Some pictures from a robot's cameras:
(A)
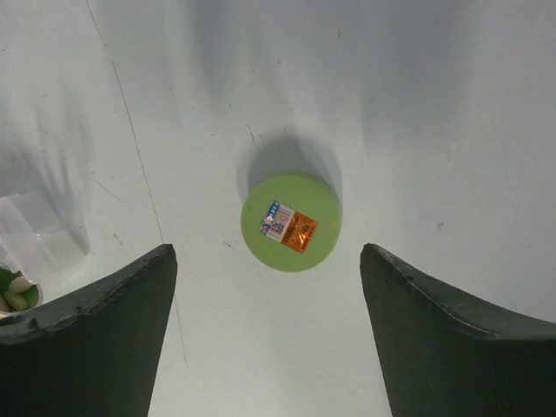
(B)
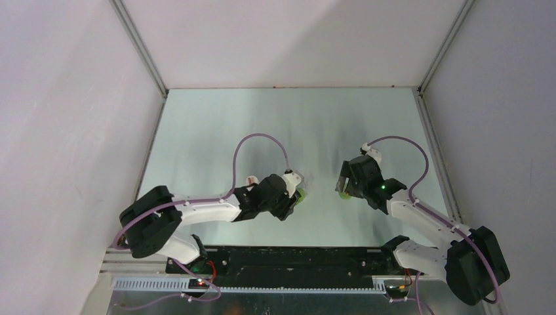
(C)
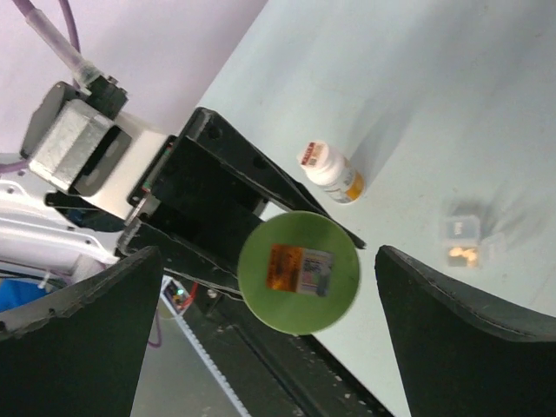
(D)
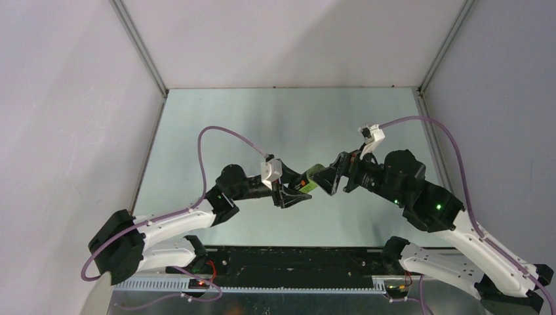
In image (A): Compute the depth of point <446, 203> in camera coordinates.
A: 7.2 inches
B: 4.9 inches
A
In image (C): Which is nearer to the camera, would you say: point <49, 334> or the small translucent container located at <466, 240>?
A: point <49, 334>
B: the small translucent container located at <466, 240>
A
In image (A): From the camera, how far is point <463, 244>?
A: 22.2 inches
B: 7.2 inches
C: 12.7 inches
B
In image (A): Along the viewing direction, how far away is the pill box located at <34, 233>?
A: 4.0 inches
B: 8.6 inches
B
